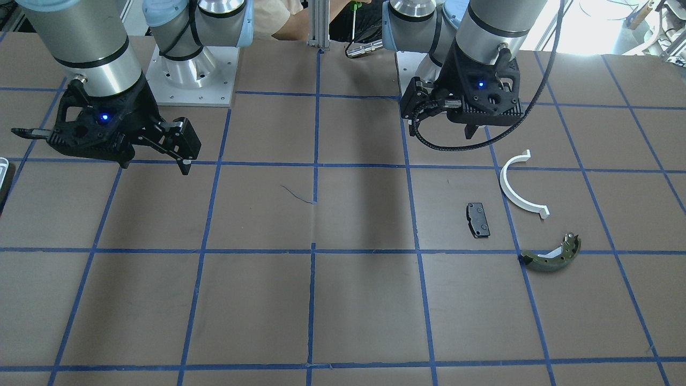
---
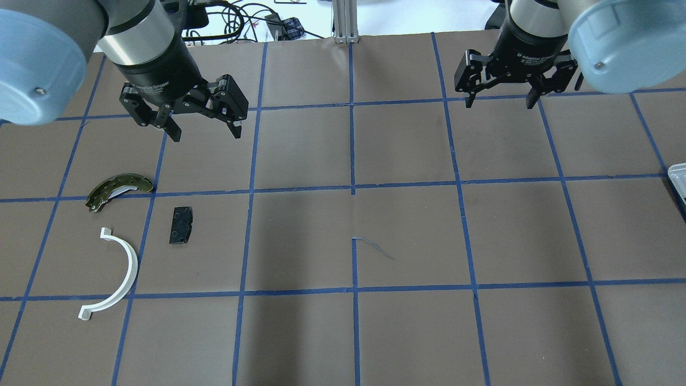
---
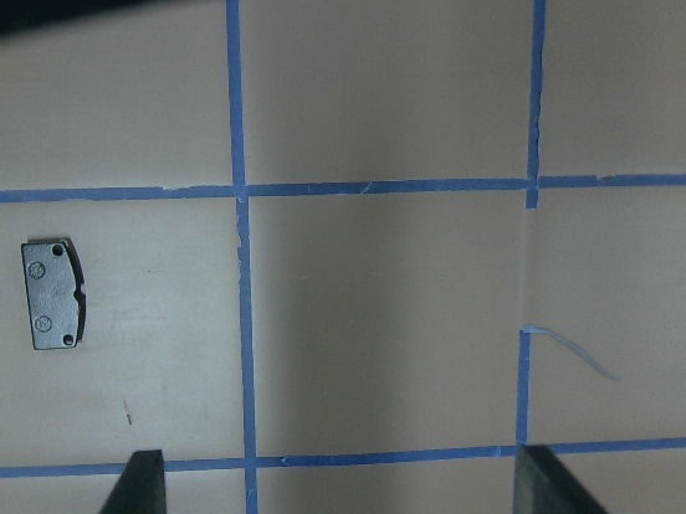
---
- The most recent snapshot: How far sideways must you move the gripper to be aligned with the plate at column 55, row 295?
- Left 207 millimeters
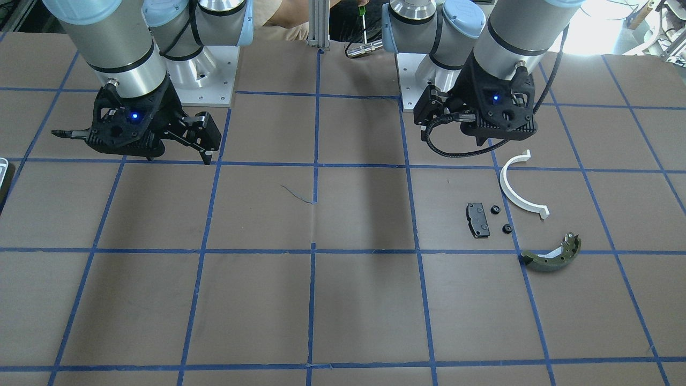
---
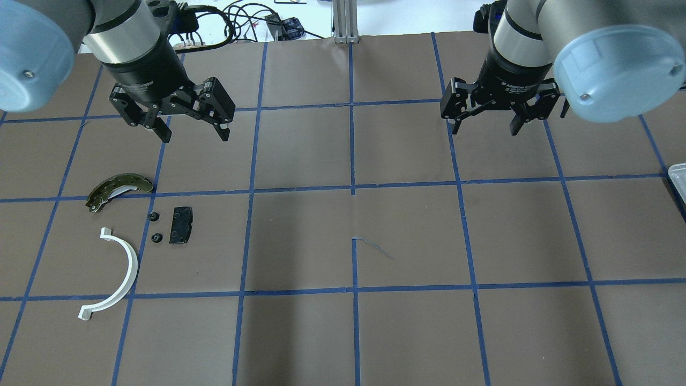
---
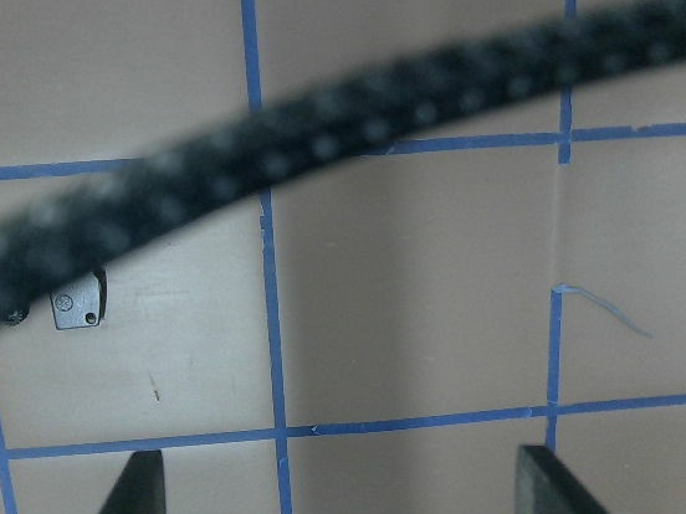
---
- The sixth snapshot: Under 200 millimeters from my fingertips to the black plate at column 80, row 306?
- No
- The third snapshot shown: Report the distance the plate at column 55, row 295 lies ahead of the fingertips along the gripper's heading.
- Roughly 307 millimeters
